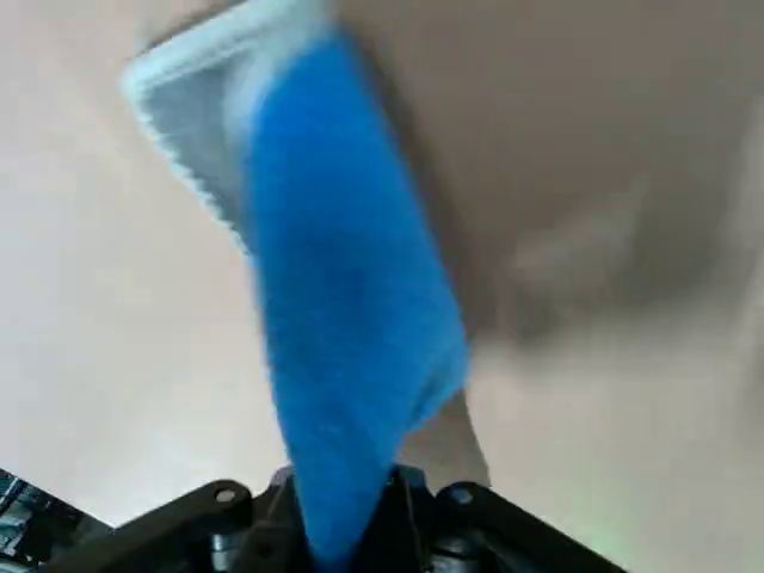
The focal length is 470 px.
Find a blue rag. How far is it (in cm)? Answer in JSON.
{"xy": [364, 333], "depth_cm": 10.6}
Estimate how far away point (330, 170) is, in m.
0.10
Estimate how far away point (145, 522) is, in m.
0.09
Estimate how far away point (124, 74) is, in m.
0.10
